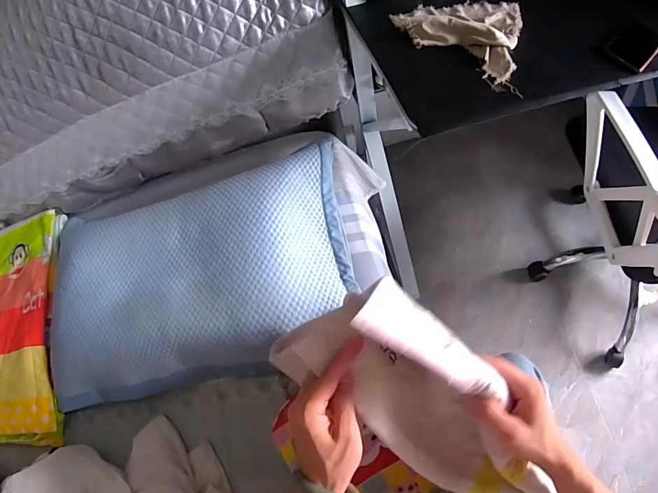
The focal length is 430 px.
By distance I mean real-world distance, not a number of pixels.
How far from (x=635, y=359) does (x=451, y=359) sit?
0.988 metres

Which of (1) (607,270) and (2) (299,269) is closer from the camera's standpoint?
(2) (299,269)

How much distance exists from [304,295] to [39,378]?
59.8 cm

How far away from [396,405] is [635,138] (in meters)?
0.594

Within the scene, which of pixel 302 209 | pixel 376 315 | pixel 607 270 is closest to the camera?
pixel 376 315

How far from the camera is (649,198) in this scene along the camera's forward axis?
0.578m

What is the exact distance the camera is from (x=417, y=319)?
0.358m

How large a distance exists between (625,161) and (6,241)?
4.582ft

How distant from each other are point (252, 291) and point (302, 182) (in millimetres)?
239

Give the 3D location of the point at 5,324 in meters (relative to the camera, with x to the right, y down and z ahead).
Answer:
(-0.770, 0.196, 0.802)

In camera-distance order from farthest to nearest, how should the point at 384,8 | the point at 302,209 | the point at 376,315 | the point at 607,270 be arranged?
the point at 607,270 → the point at 302,209 → the point at 384,8 → the point at 376,315

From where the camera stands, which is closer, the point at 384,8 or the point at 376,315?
the point at 376,315

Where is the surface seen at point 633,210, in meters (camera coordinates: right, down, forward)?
(0.549, -0.058, 0.637)

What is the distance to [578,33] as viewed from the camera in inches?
22.78

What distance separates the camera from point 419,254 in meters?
1.290

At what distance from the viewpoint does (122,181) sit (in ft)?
2.913

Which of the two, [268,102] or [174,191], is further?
[174,191]

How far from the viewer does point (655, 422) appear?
86.1cm

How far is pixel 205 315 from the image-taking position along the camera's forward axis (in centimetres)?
70.6

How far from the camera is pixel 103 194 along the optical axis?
902 mm

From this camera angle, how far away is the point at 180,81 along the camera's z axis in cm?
75.3

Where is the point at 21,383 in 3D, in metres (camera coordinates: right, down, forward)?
(-0.648, 0.296, 0.703)

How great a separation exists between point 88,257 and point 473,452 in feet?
2.494
